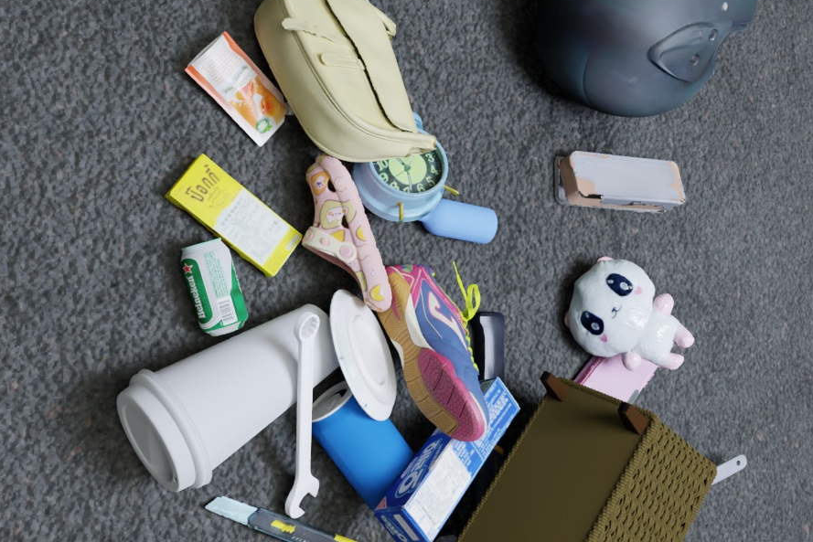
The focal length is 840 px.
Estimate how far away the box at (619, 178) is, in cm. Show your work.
Opposite edges: (554, 177), (683, 188)
True size across the line of sight: about 19.3 cm
Size in pixels = sqrt((683 - 554)^2 + (188 - 177)^2) = 129 px
Distance from the camera = focal length * true size / size in pixels = 840 * 19.3 / 129 = 125.7 cm
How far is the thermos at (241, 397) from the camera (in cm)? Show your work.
Opposite edges: (129, 442), (337, 359)
True size across the line of sight: about 23.7 cm
Size in pixels = sqrt((337 - 129)^2 + (442 - 359)^2) = 224 px
Distance from the camera = focal length * true size / size in pixels = 840 * 23.7 / 224 = 88.9 cm
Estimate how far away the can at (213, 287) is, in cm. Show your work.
Opposite edges: (202, 242), (228, 334)
True size across the line of sight: about 10.4 cm
Size in pixels = sqrt((228 - 202)^2 + (334 - 242)^2) = 96 px
Distance from the camera = focal length * true size / size in pixels = 840 * 10.4 / 96 = 91.0 cm
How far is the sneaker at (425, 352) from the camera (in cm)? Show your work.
Opposite edges: (398, 265), (472, 441)
True size across the line of sight: about 22.4 cm
Size in pixels = sqrt((472 - 398)^2 + (441 - 265)^2) = 191 px
Distance from the camera = focal length * true size / size in pixels = 840 * 22.4 / 191 = 98.5 cm
